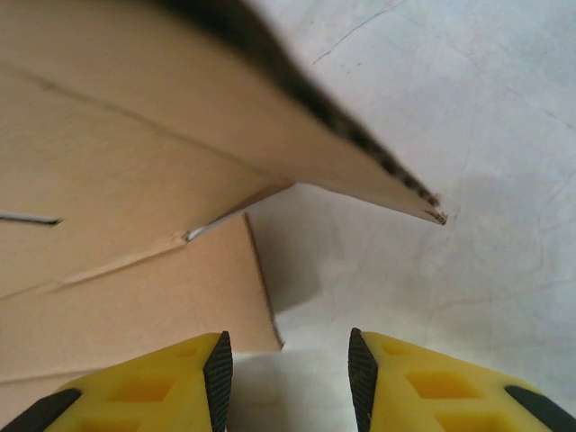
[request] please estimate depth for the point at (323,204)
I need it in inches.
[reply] 4.7 in
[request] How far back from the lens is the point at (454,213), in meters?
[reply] 0.101 m
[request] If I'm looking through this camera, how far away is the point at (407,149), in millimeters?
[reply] 107 mm
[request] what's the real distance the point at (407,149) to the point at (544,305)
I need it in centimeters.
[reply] 5.5 cm
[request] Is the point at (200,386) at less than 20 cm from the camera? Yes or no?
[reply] yes
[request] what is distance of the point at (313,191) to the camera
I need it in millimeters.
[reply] 122 mm
